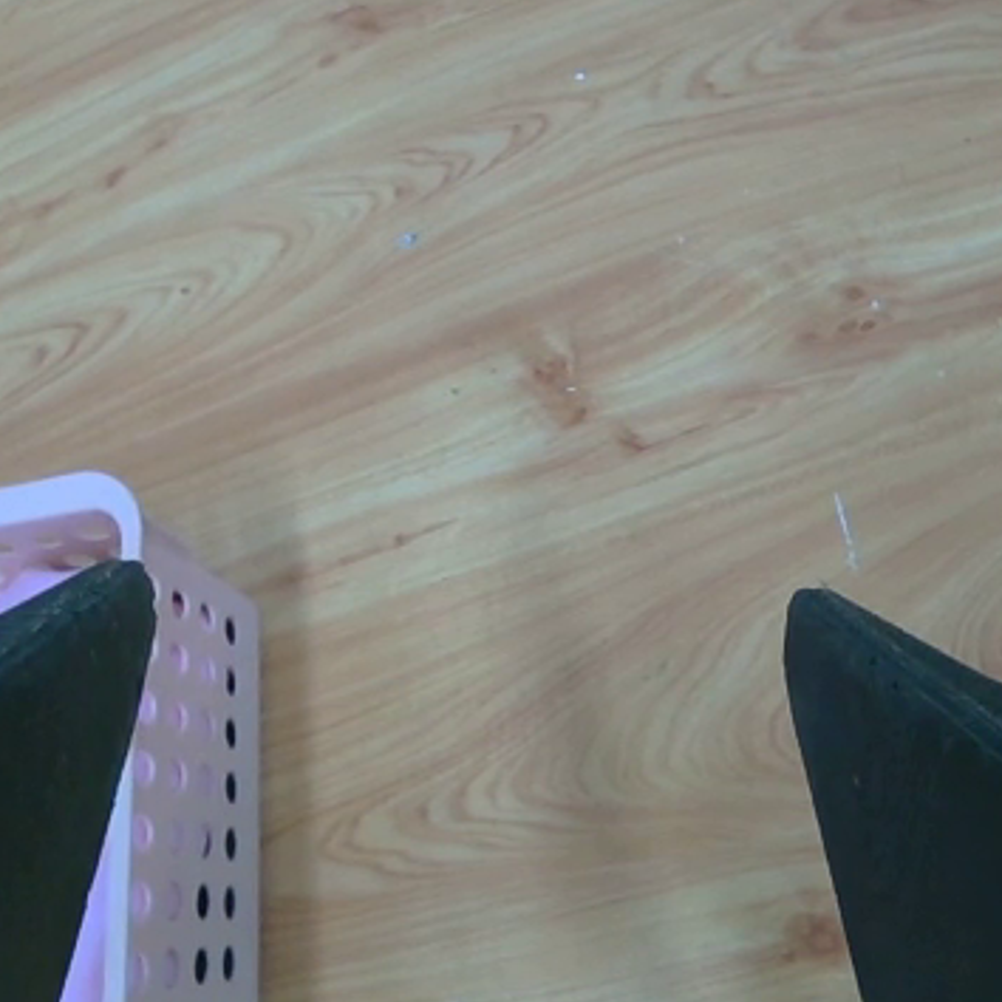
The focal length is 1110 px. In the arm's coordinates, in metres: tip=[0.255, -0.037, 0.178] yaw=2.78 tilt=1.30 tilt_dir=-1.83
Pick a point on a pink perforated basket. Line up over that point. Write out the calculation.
Pink perforated basket: at (182, 904)
Where the gripper would land: (664, 774)
Error right in the image ≈ -0.110 m
Error up in the image ≈ -0.036 m
Image right, in the arm's axes = (cos(yaw), sin(yaw)) = (cos(2.78), sin(2.78)) = (-0.935, 0.354)
Image up, in the arm's axes = (-sin(yaw), cos(yaw)) = (-0.354, -0.935)
Move = error right × image right + error up × image up = -0.110 × (-0.935, 0.354) + (-0.036) × (-0.354, -0.935) = (0.116, -0.005) m
New position = tip + move = (0.255, -0.037) + (0.116, -0.005) = (0.371, -0.042) m
Distance to move = √(0.116² + (-0.005)²) = 0.116 m
Lined up before moving (within 0.02 m)? 0.116 ≥ 0.02, so no
